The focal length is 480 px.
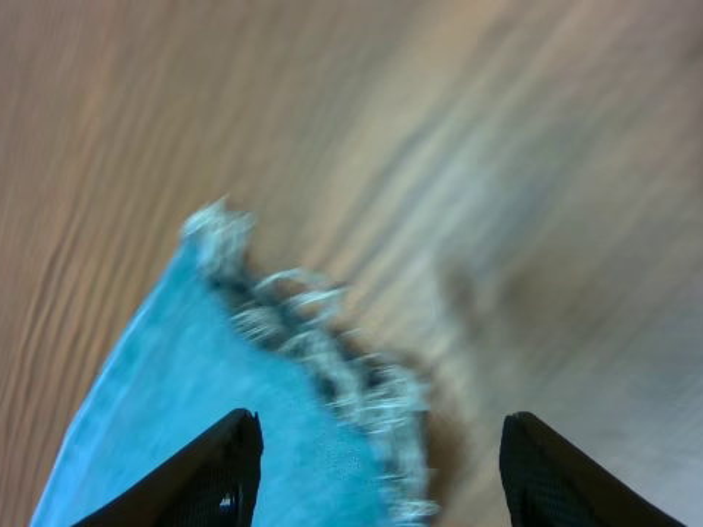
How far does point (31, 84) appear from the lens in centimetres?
23.2

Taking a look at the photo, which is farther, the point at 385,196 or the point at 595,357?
the point at 385,196

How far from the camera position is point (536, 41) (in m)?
0.131

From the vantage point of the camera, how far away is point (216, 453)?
74 mm

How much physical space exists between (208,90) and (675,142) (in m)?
0.160

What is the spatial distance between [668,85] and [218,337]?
0.182 m

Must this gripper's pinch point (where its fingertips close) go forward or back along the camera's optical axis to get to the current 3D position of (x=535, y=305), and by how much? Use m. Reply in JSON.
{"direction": "forward", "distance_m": 0.050}

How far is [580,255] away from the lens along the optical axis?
13.6 cm

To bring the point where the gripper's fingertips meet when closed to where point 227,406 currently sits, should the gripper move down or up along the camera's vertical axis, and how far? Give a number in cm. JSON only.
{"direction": "down", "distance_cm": 2.8}

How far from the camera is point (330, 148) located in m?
0.167

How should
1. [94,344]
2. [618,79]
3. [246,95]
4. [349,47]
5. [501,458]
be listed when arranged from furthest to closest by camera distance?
[94,344], [246,95], [349,47], [618,79], [501,458]

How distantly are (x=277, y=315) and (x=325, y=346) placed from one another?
0.024m

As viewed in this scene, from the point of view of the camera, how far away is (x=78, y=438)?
0.873ft

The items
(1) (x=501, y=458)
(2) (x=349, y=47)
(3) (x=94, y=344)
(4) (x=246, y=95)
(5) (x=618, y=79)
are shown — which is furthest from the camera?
(3) (x=94, y=344)

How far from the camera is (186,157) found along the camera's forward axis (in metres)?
0.197

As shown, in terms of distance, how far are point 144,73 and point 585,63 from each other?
16.8 cm

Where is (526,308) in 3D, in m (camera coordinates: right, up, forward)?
(0.055, -0.014, 0.146)

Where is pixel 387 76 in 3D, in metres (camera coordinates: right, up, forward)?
(0.012, 0.061, 0.153)

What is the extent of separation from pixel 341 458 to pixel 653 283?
0.129 metres

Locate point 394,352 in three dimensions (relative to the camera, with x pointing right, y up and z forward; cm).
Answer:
(1.6, -3.2, 17.0)

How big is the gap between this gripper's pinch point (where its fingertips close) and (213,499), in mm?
34

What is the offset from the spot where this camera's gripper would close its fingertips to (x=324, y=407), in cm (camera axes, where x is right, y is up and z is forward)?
(-1.6, -2.2, 9.3)

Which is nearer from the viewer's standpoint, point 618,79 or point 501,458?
point 501,458

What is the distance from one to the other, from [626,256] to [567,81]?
2.07 inches

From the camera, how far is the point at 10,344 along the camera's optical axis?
27.9cm

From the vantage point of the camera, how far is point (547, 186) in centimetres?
13.7

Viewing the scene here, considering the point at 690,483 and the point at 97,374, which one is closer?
the point at 690,483
